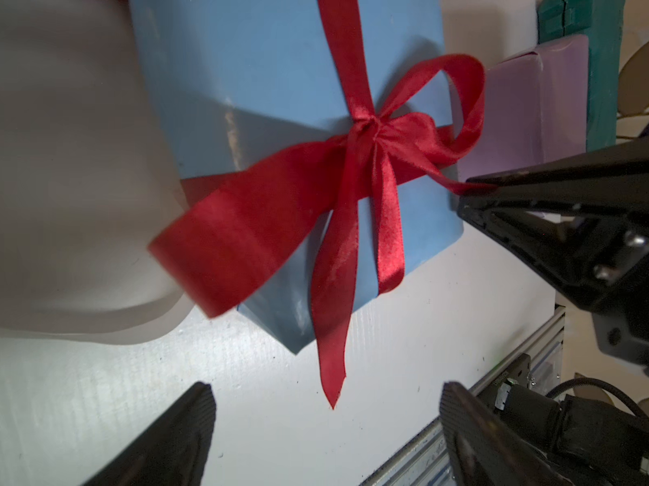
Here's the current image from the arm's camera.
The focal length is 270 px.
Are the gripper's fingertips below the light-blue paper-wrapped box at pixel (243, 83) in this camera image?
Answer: yes
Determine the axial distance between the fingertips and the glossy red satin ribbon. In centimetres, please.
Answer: 6.0 cm
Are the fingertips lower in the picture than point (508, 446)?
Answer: no
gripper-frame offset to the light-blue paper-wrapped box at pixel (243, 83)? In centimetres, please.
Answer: 3.1 cm to the left, 9.2 cm up, 5.1 cm forward
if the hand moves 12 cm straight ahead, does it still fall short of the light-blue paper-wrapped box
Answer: no
